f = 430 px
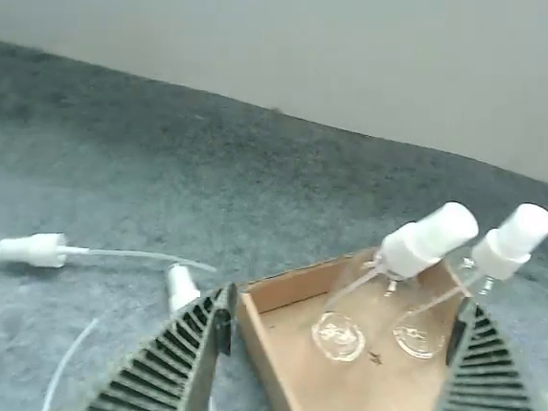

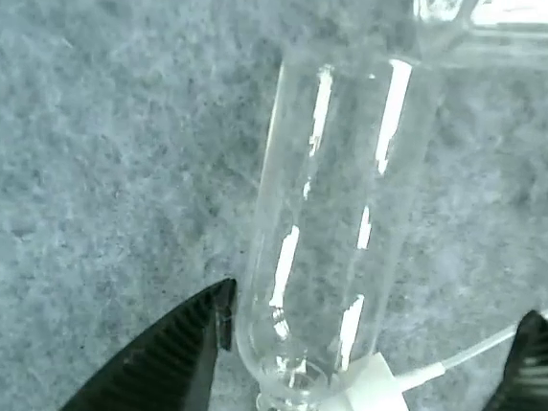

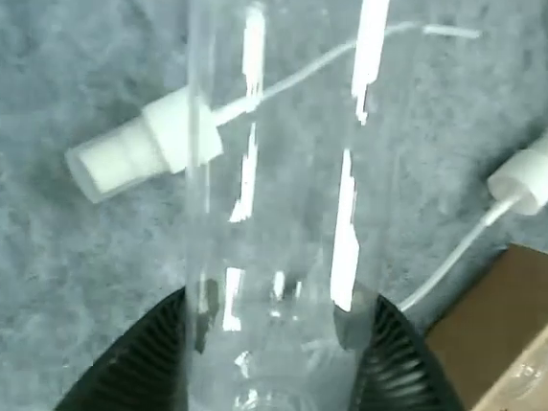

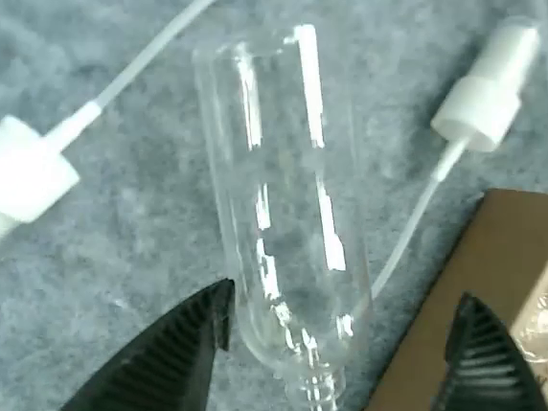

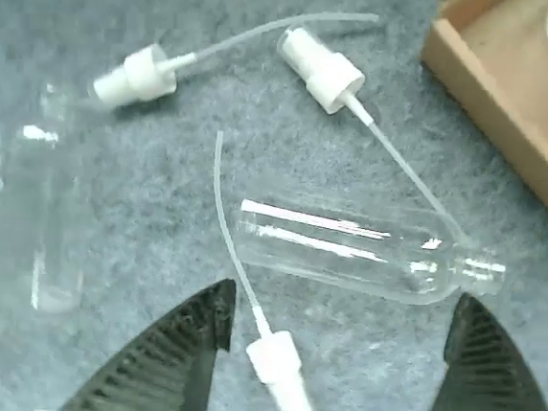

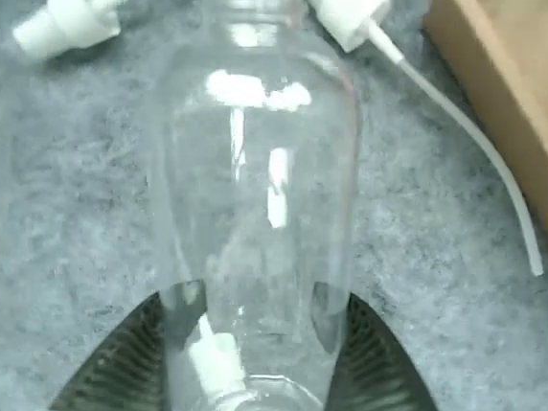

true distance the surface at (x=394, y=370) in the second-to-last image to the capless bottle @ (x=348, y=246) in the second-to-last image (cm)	6.3
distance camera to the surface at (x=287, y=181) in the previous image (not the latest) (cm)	22.1
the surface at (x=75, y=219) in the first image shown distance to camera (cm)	32.6
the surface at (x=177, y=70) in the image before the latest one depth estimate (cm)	23.6
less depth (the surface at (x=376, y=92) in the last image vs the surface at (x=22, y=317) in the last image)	surface at (x=376, y=92) in the last image
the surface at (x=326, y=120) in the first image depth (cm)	45.5
